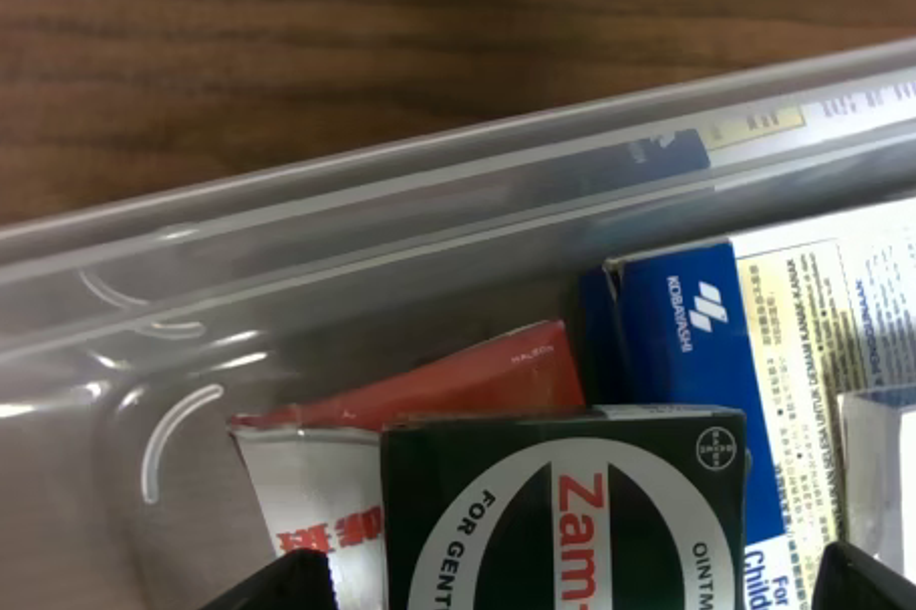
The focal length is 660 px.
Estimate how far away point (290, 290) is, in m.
0.160
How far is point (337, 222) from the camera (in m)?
0.162
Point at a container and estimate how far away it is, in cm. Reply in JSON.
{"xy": [135, 319], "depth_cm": 15.3}
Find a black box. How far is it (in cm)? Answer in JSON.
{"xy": [564, 516], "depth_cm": 11.1}
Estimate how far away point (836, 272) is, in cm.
16.0
